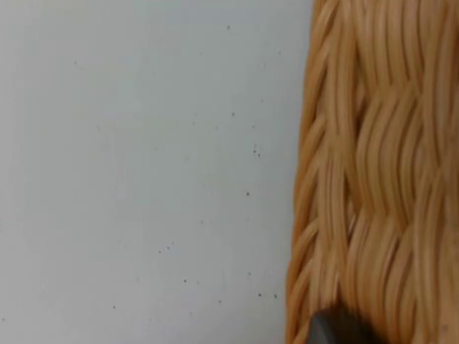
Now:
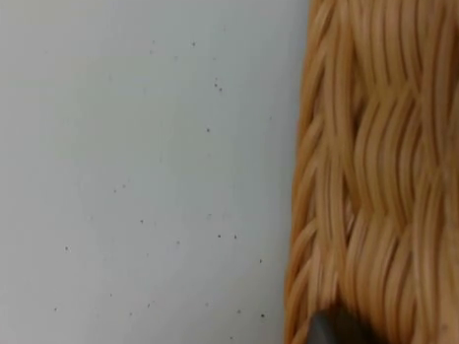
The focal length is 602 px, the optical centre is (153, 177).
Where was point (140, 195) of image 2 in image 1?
[183, 257]
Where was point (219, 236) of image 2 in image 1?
[259, 296]
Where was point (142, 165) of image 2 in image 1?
[185, 228]
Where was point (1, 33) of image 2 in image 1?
[58, 110]
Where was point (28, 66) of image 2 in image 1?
[81, 139]
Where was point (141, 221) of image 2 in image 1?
[184, 281]
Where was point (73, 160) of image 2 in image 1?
[121, 224]
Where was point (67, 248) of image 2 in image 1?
[115, 308]
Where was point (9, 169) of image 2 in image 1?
[63, 233]
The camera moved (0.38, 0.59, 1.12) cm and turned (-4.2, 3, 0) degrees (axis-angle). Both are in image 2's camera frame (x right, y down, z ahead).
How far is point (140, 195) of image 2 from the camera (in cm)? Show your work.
Same point in image 1: (183, 257)
Lens distortion: small
Without the rotation = (183, 257) rotated by (4.2, -3, 0) degrees = (151, 212)
Disparity in y = 212 − 195 = 17 px
Pixels from centre = 212 − 177 = 35 px
Depth = (focal length × move down − pixels from centre × move ahead) ÷ disparity = (602 × 0.59 − 35 × 1.12) ÷ 17 = (355.18 − 39.2) ÷ 17 = 315.98 ÷ 17 = 18.6 cm
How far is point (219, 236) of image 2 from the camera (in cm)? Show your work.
Same point in image 1: (259, 296)
Lens distortion: small
Without the rotation = (259, 296) rotated by (4.2, -3, 0) degrees = (226, 250)
Disparity in y = 250 − 236 = 14 px
Pixels from centre = 250 − 177 = 73 px
Depth = (focal length × move down − pixels from centre × move ahead) ÷ disparity = (602 × 0.59 − 73 × 1.12) ÷ 14 = (355.18 − 81.76) ÷ 14 = 273.42 ÷ 14 = 19.5 cm
